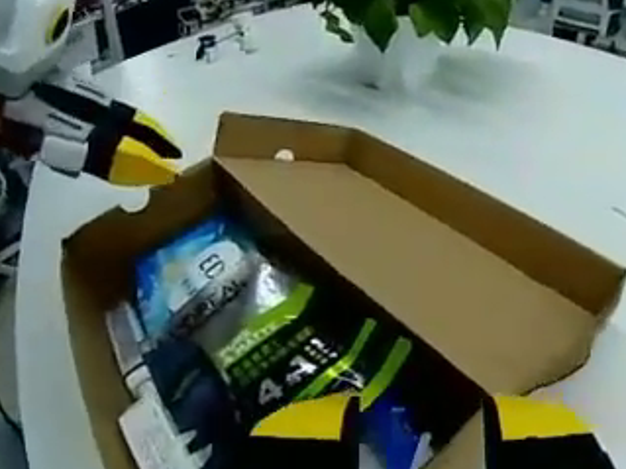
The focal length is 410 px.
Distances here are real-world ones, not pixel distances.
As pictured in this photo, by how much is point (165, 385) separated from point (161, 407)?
0.03 meters

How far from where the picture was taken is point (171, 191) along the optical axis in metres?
0.33

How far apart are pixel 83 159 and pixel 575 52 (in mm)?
937

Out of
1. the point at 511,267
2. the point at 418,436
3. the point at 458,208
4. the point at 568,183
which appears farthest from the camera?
the point at 568,183

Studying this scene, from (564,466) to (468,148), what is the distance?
44.5cm

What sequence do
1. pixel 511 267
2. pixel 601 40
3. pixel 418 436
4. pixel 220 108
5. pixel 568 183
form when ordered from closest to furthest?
1. pixel 418 436
2. pixel 511 267
3. pixel 568 183
4. pixel 220 108
5. pixel 601 40

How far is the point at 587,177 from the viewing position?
37.1 centimetres

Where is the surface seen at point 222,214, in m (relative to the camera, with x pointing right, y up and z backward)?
(-0.081, 0.017, -0.362)

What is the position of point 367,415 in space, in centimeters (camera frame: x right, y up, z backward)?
(2.1, -8.1, -17.3)

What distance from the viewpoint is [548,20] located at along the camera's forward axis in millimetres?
2685

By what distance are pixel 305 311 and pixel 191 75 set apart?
88.2cm

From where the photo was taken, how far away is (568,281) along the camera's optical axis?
248 mm

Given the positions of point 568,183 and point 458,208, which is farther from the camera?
point 568,183

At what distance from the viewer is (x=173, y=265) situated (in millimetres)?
337

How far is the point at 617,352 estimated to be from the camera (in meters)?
0.22

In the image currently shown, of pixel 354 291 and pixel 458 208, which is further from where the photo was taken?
pixel 458 208

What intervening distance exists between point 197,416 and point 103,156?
0.16 m

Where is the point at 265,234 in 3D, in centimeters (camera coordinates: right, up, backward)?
(-3.4, 0.0, -29.3)

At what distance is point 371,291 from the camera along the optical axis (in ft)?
0.67

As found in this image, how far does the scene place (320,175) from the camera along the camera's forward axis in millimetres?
373

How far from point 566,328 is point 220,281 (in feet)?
0.76

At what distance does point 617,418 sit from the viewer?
0.18 m

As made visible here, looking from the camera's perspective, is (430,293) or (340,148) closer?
(430,293)
